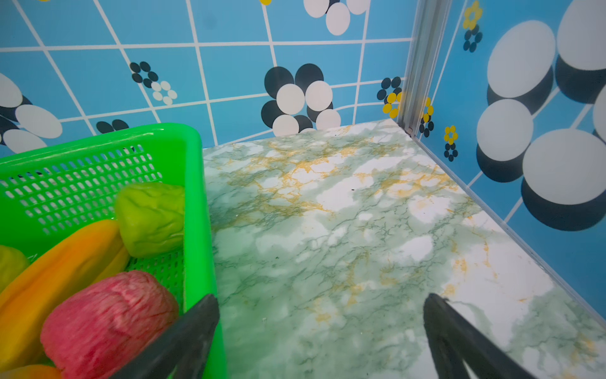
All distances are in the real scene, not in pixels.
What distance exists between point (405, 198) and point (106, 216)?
1.248ft

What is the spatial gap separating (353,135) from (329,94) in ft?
0.305

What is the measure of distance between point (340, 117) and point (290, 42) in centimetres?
16.2

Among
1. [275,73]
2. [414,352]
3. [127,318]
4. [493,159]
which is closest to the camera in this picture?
[127,318]

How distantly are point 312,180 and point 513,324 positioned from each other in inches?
9.83

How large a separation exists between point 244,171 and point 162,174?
0.108 m

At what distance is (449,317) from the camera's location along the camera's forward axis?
75 millimetres

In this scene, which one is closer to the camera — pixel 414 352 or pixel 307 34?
pixel 414 352

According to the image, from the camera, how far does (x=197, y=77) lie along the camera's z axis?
0.360 meters

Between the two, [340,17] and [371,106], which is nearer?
[340,17]

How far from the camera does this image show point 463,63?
1.088 ft

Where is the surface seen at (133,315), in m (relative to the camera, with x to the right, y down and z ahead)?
(-0.126, 0.083, 0.143)

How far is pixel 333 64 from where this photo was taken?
0.388 metres

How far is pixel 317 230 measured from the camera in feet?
0.826

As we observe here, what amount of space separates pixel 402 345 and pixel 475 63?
360 millimetres

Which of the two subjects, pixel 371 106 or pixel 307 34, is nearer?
pixel 307 34

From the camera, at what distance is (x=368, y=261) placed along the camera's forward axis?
22.1cm

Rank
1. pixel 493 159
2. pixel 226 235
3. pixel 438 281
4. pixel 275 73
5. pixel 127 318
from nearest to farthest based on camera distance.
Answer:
1. pixel 127 318
2. pixel 438 281
3. pixel 226 235
4. pixel 493 159
5. pixel 275 73

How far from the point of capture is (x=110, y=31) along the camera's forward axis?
0.307 metres

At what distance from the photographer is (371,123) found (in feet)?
1.417

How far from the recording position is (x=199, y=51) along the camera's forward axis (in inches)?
13.37

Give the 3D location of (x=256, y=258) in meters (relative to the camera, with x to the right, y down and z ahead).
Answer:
(-0.068, 0.076, 0.229)

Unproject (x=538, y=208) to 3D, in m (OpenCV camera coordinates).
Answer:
(0.268, 0.029, 0.259)
